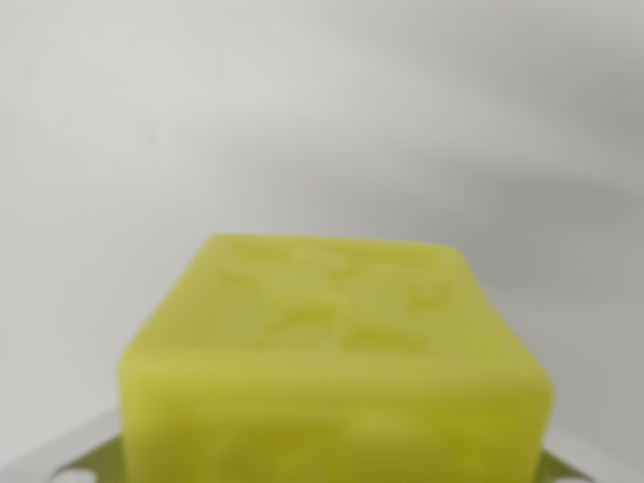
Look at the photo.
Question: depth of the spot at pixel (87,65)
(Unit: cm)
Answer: 23.7 cm

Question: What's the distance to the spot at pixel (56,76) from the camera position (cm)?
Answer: 23.9 cm

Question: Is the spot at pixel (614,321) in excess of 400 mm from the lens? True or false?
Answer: false

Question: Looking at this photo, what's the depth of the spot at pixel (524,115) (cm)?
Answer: 24.0 cm

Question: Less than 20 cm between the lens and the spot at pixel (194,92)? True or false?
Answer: false

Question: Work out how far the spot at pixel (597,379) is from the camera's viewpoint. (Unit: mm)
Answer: 282 mm

